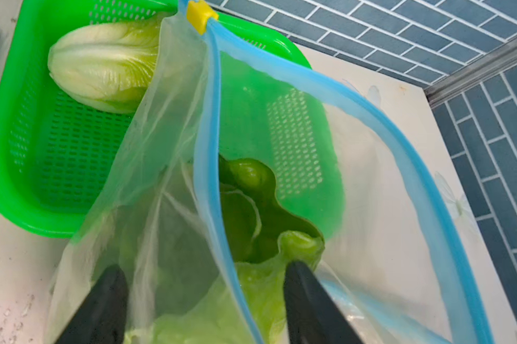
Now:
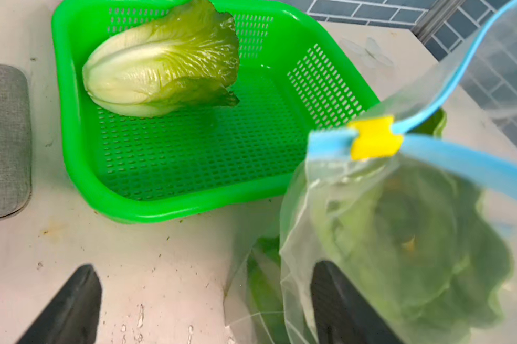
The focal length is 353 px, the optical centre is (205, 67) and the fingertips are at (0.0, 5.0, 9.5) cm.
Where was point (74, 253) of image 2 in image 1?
out of view
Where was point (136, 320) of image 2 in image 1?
[22, 308]
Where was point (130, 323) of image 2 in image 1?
[16, 310]
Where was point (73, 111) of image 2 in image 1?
[7, 101]
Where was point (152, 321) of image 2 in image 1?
[37, 314]
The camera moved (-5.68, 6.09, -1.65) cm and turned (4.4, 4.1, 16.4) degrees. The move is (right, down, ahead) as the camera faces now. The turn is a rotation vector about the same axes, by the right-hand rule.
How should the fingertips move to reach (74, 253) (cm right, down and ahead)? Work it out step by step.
Same point in image 1: out of view, so can't triangulate
Estimated depth ≈ 31.5 cm
Right of the camera ≈ -11.6 cm
Down from the camera ≈ 15.5 cm
Offset = (right, down, depth) - fingertips = (-11.6, 15.5, 31.5) - (0.0, 5.0, 9.5) = (-11.6, 10.5, 22.0) cm
Between the fingers? no
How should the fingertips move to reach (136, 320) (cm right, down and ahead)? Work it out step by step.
Same point in image 1: (22, 308)
Lens distortion: small
Without the rotation = (22, 308) rotated by (-4.4, -4.1, -16.4) degrees = (64, 411)
Parallax in y = 411 - 320 = 91 px
Pixels from centre = 411 - 67 = 344 px
Depth = (focal length · move down - pixels from centre · move ahead) / parallax = (353 · 6.09 - 344 · (-1.65)) / 91 = (2149.77 - (-567.6)) / 91 = 2717.37 / 91 = 29.9 cm
Right of the camera ≈ -5.8 cm
Down from the camera ≈ 20.0 cm
Offset = (right, down, depth) - fingertips = (-5.8, 20.0, 29.9) - (0.0, 5.0, 9.5) = (-5.8, 15.0, 20.4) cm
Between the fingers? no
